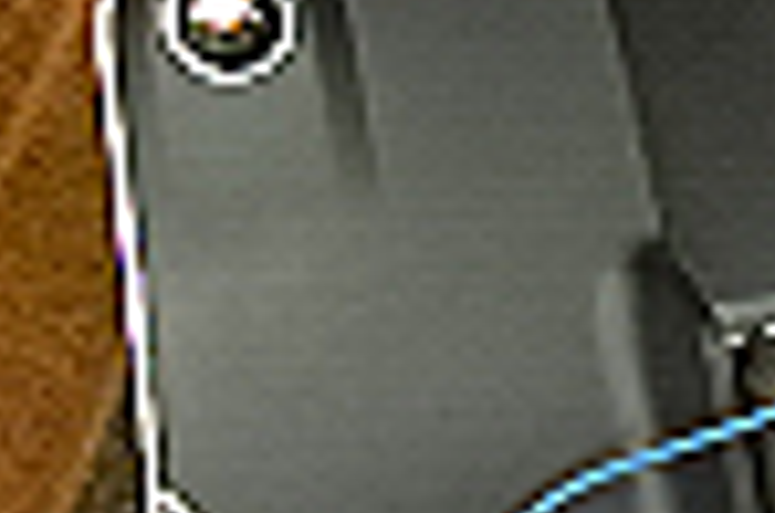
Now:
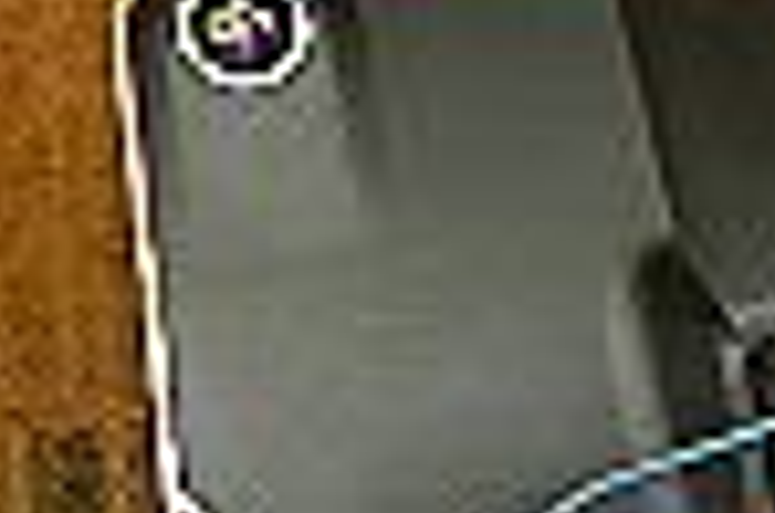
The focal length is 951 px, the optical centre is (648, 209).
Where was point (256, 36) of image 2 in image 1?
moved
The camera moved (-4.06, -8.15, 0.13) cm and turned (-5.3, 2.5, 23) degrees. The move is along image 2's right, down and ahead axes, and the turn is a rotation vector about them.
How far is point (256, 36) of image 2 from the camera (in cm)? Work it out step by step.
Match in image 1: it moved, so can't triangulate
Depth ~ 41.5 cm
